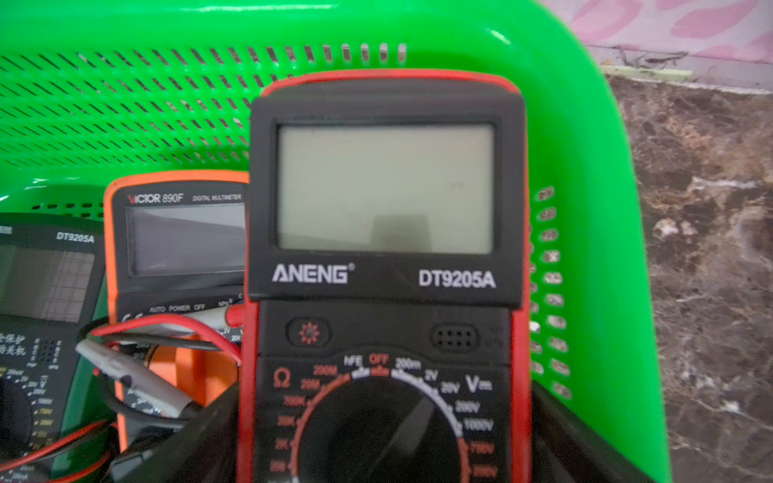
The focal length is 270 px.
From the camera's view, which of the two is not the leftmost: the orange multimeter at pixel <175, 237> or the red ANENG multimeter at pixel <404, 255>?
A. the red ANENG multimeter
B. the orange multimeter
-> A.
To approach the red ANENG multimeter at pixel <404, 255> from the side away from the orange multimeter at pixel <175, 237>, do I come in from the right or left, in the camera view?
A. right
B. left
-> A.
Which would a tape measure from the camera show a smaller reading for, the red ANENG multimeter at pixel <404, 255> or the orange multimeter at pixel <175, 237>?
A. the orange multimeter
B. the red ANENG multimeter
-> B.
